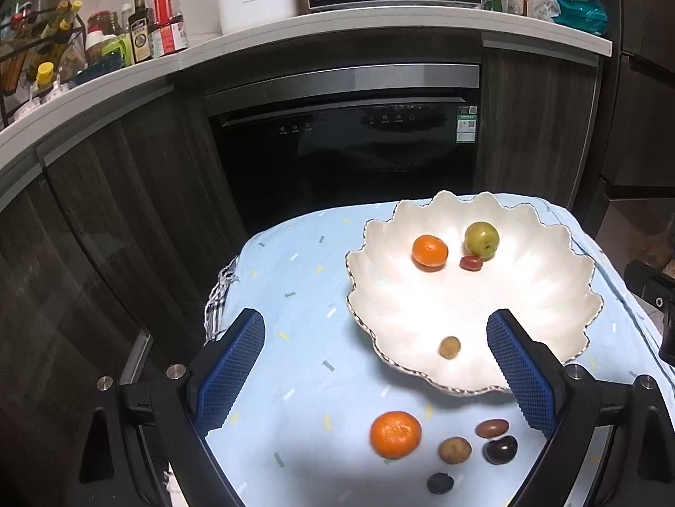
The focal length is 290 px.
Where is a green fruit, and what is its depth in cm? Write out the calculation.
Position in the image: (482, 238)
Edges: (474, 255), (489, 223)
Size in pixels = sqrt((489 - 474)^2 + (255 - 223)^2) = 35 px
Actual size: about 4.5 cm
Depth = focal length * actual size / size in pixels = 290 * 4.5 / 35 = 37.3 cm
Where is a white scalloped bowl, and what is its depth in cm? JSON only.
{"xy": [535, 276], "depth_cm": 33.4}
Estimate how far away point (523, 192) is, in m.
0.680
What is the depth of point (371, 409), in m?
0.240
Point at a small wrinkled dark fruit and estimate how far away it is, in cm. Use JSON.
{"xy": [498, 452], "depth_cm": 17.5}
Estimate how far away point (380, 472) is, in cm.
18.9
